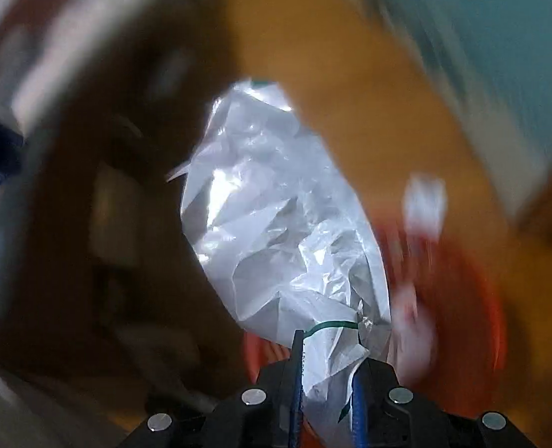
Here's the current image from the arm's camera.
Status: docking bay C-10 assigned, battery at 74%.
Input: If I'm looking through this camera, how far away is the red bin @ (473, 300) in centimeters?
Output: 25.9 cm.
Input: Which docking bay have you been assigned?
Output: I have been assigned docking bay C-10.
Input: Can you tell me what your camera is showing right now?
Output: A crumpled, shiny white and silvery wrapper is held up close to my gripper, with a blurry red round container and a brown floor behind it.
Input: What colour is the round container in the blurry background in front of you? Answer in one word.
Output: Red
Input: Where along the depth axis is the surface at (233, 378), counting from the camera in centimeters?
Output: 57.5 cm.
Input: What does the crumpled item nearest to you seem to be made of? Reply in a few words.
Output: Thin plastic or foil
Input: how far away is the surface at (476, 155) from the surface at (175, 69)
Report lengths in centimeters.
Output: 114.1 cm.
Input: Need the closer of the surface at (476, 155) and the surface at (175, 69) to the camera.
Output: The surface at (476, 155).
